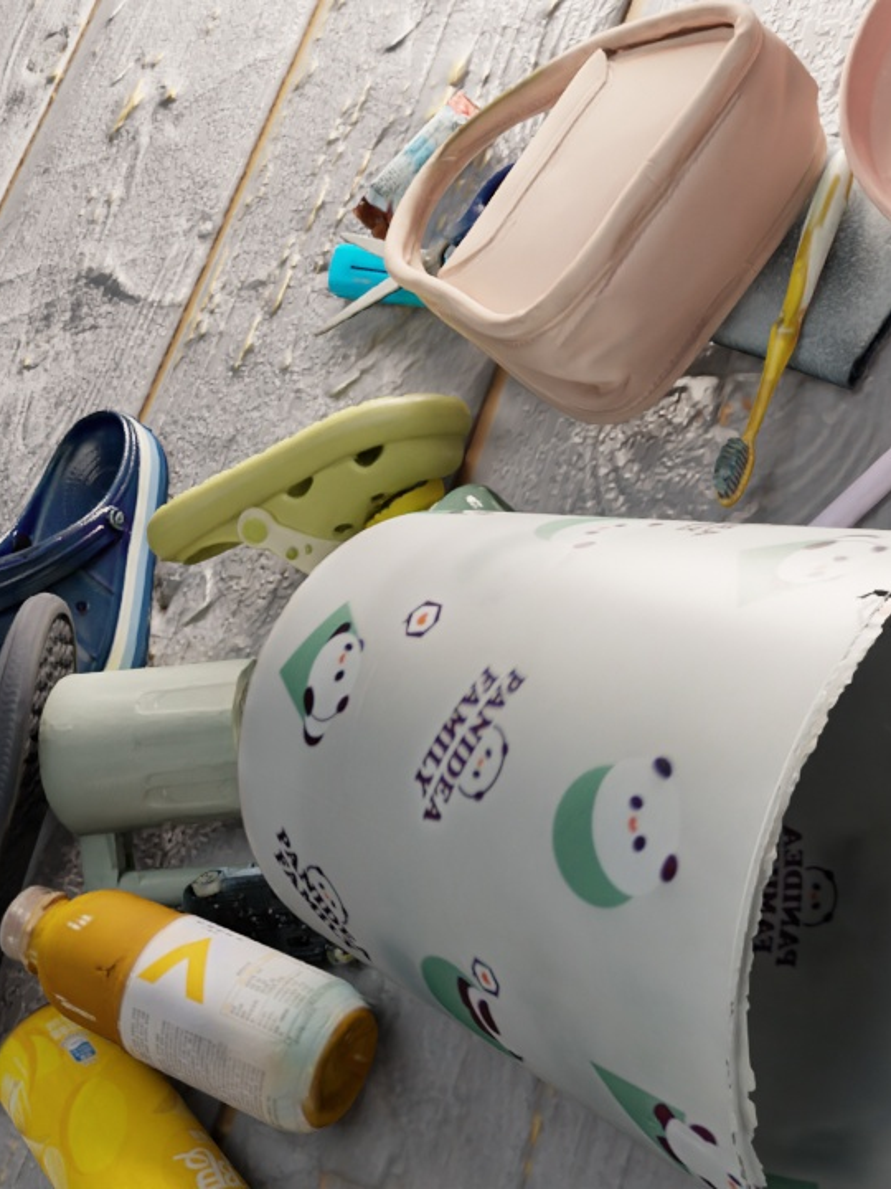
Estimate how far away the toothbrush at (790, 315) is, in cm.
68.5
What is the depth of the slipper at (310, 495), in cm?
80.2
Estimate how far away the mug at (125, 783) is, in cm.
76.3
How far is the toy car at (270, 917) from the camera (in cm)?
71.9
